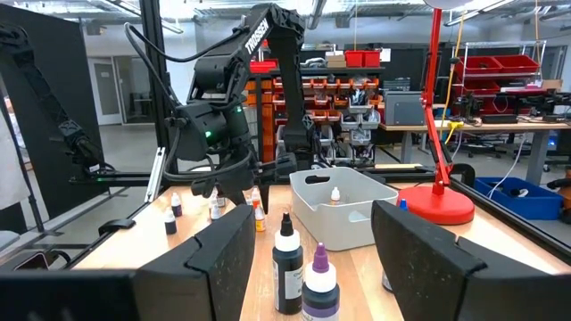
- How far away from the viewer does pixel x=87, y=238 sit? A rough figure will do.
- Approximately 2.2 metres
- Can you see whether pixel x=186, y=208 or pixel x=557, y=182 is farther from the camera?
- Pixel x=557, y=182
- Please give distance of pixel x=120, y=53 from pixel x=459, y=238. A rough figure will do.
- Approximately 5.9 metres
- Are the camera and pixel x=120, y=53 separated by more than 8 metres?
- No
- How far away does pixel x=104, y=75 sit from the point where this was shot? A rough figure will do.
- Approximately 4.8 metres
- Compute the depth of pixel x=341, y=66 in camera coordinates. A rough figure will do.
- Approximately 2.3 metres
- How far is it from pixel x=104, y=75 over to pixel x=87, y=238? A rough figure will do.
- Approximately 3.6 metres
